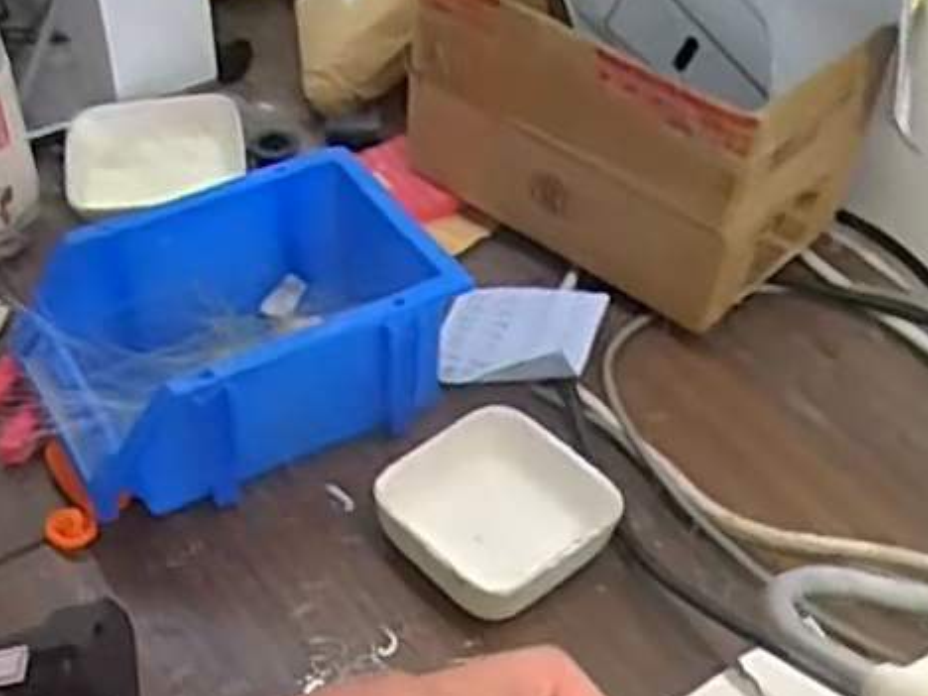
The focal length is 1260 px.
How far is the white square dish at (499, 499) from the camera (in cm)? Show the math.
Opposite edges: (426, 440), (567, 580)
True size: about 8.4 cm
Size in the image = sqrt((567 - 426)^2 + (580 - 440)^2) = 199 px
Depth = focal length * true size / size in the image = 1260 * 8.4 / 199 = 53.2 cm
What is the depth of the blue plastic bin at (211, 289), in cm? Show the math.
Opposite edges: (57, 432), (458, 263)
True size: about 19.9 cm
Size in the image = sqrt((458 - 57)^2 + (432 - 263)^2) = 435 px
Depth = focal length * true size / size in the image = 1260 * 19.9 / 435 = 57.6 cm
